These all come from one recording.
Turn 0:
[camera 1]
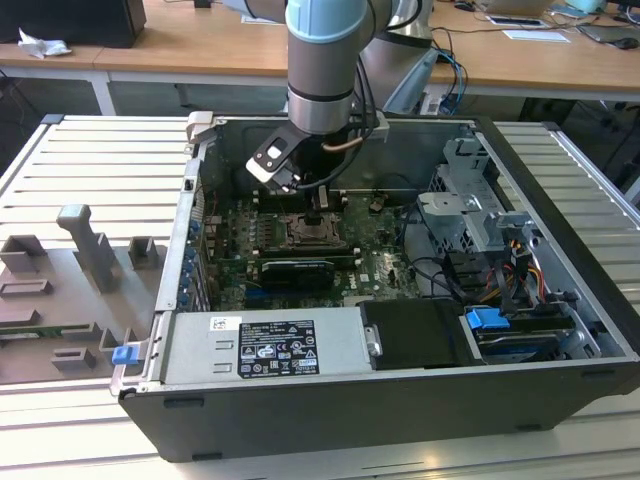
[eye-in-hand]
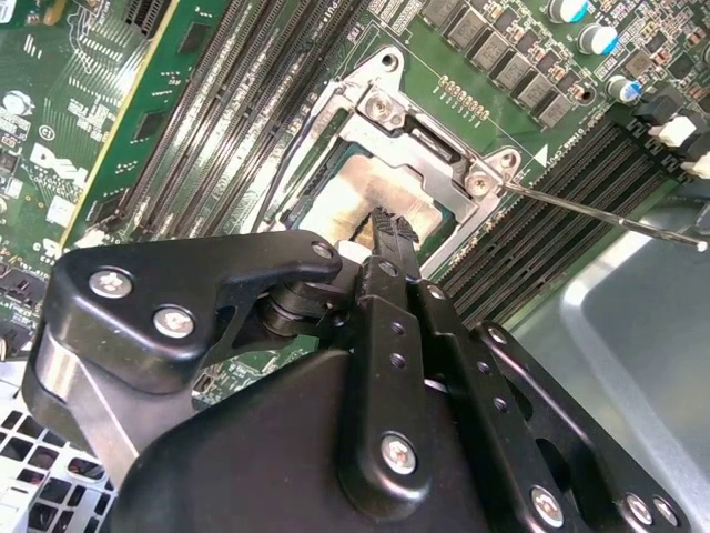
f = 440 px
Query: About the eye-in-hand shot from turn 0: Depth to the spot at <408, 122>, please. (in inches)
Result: 5.9 in
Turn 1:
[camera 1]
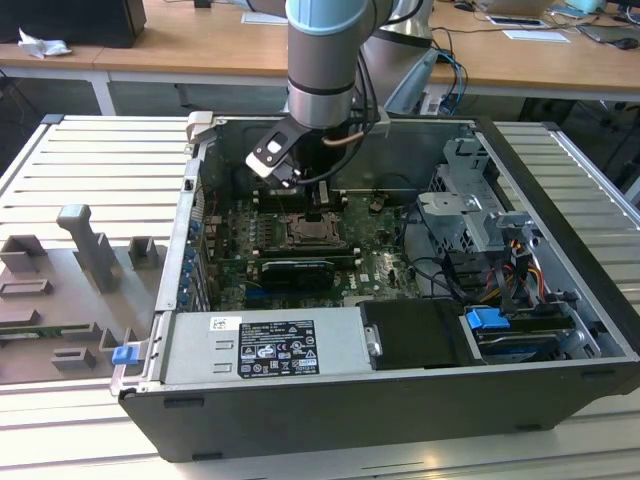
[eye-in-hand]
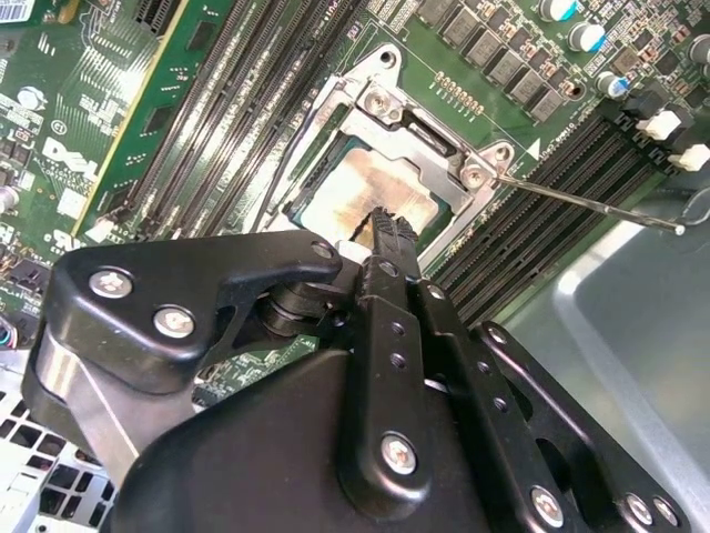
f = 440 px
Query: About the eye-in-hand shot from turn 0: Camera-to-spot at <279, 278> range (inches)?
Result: 3.9 in
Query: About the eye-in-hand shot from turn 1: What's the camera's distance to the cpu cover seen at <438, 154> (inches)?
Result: 6.3 in
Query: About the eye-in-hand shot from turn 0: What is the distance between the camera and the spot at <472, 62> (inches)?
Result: 5.6 in
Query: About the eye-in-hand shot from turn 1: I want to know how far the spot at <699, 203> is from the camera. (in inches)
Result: 6.3 in
